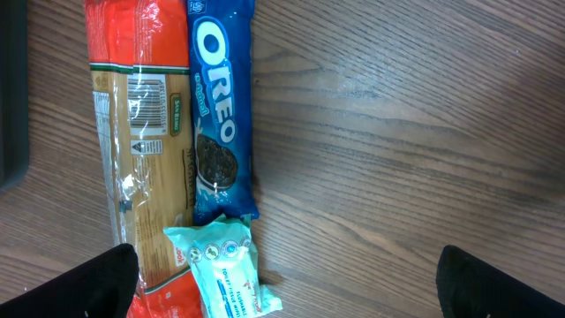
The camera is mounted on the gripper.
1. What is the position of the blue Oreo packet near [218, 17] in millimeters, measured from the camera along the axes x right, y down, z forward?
(-46, -99, 199)
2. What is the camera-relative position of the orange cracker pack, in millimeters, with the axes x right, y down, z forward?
(-99, -89, 191)
